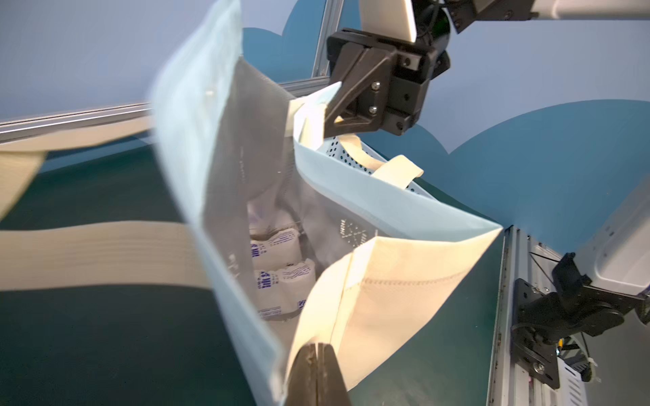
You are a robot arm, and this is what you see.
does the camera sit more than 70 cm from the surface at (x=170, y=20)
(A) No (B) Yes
(A)
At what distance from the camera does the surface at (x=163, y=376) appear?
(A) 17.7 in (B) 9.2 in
(B)
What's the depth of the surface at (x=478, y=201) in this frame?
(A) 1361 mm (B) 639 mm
(B)
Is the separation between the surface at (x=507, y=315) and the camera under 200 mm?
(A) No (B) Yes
(A)
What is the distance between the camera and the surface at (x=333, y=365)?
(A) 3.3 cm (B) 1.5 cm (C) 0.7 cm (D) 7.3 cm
(D)
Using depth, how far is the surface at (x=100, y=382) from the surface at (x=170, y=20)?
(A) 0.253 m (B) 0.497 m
(B)
